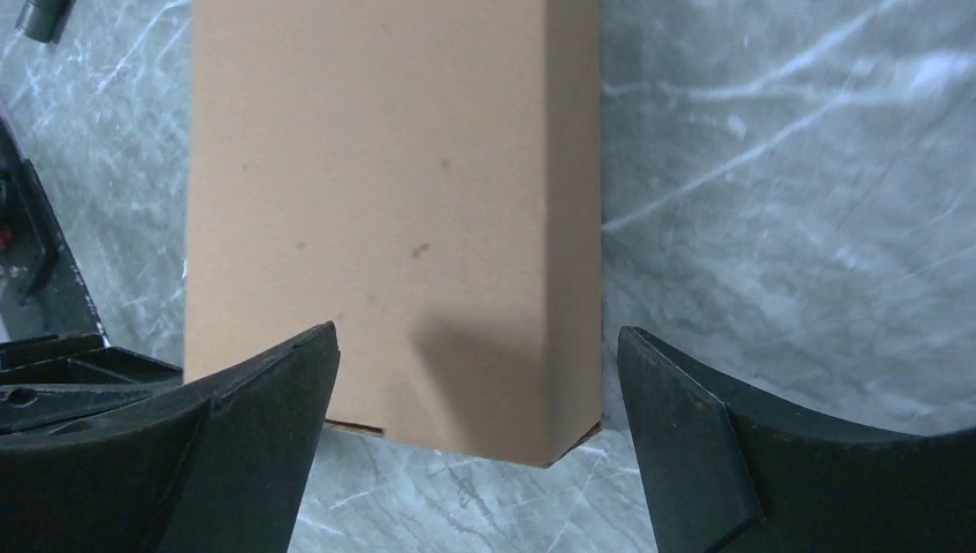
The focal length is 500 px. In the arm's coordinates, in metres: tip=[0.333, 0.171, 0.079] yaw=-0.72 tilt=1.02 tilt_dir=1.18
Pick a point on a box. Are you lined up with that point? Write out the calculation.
Box: pixel (395, 138)
Going straight down, the gripper lands at: (490, 335)
Gap right in the image ≈ -0.036 m
Gap up in the image ≈ 0.068 m
Image right, in the arm's axes = (cos(yaw), sin(yaw)) = (cos(-0.72), sin(-0.72)) = (0.752, -0.659)
Image up, in the arm's axes = (-sin(yaw), cos(yaw)) = (0.659, 0.752)
Move = gap right · image right + gap up · image up = -0.036 · (0.752, -0.659) + 0.068 · (0.659, 0.752) = (0.018, 0.075) m
New position = tip + move = (0.333, 0.171) + (0.018, 0.075) = (0.351, 0.246) m
Length of the move = √(0.018² + 0.075²) = 0.077 m
Lined up (within 0.02 m)? 0.077 ≥ 0.02, so no
